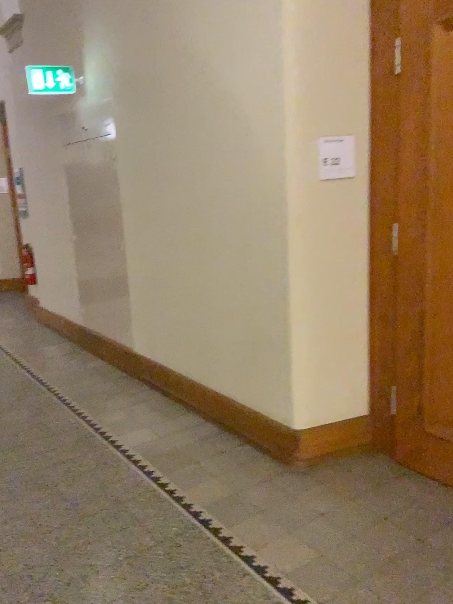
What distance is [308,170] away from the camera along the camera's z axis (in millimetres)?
2747

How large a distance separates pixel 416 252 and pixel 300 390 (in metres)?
0.91

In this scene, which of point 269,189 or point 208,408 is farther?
point 208,408

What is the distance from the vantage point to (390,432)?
3098 mm

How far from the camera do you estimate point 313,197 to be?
2770mm

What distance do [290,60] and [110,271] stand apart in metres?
2.71

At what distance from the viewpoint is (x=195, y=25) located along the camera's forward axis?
3214 millimetres

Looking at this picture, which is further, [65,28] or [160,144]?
[65,28]

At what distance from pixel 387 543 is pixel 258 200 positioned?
176cm

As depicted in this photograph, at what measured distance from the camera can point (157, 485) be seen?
9.56ft

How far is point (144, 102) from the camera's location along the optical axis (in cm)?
384

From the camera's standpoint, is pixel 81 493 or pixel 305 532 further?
pixel 81 493

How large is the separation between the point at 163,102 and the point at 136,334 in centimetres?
187

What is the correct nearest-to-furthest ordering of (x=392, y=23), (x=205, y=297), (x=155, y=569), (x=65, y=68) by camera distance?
(x=155, y=569)
(x=392, y=23)
(x=205, y=297)
(x=65, y=68)

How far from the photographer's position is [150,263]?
4191 millimetres

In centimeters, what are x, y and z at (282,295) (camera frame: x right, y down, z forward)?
(29, -4, 295)

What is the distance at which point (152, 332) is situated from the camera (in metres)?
4.34

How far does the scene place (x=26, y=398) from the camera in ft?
13.8

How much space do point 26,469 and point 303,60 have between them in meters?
2.61

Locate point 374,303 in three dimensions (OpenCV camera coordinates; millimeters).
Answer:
(794, 6, 3010)

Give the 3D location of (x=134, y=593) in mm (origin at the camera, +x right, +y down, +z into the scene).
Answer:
(-354, 1117, 2164)

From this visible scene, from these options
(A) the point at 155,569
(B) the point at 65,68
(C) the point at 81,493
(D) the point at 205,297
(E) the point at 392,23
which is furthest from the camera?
(B) the point at 65,68

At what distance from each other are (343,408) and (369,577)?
1.01 m
